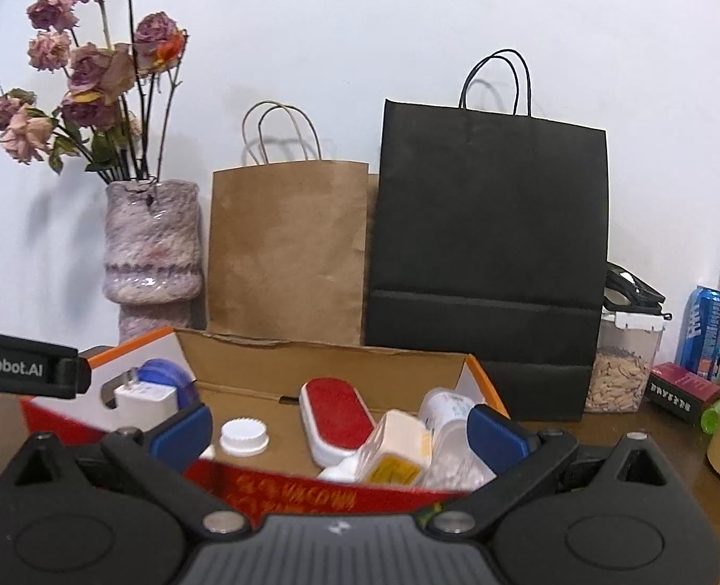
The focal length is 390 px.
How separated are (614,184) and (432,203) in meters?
0.304

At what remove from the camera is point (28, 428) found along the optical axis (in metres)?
0.189

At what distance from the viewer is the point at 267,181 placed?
1.461 ft

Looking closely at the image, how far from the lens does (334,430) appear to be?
289 mm

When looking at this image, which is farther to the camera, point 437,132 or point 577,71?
point 577,71

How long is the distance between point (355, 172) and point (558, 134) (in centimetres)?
23.2

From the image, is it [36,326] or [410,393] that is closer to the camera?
[410,393]

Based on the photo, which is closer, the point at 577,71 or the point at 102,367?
the point at 102,367

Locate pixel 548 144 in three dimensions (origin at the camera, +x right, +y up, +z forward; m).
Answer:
(0.198, 0.157, 0.359)

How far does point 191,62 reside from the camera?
481 millimetres

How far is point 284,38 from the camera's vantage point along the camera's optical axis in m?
0.466

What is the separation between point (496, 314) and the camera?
1.247 feet

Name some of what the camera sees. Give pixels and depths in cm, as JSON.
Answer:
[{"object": "brown paper bag", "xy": [287, 250], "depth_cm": 43.7}, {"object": "small yellow-and-white container", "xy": [396, 453], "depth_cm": 20.7}, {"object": "black paper bag", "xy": [488, 250], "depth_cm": 37.7}, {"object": "red-faced lint brush", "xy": [338, 422], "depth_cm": 30.0}, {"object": "white bottle cap", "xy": [244, 436], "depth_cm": 29.2}, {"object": "white pill bottle", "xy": [446, 411], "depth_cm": 24.0}]

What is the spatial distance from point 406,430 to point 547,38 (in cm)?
55.1

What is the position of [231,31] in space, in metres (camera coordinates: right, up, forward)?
(-0.186, 0.394, 0.470)

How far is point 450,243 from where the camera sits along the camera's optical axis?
38.1cm

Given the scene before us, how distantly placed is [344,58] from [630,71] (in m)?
0.436

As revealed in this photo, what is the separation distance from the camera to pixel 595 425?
0.362m
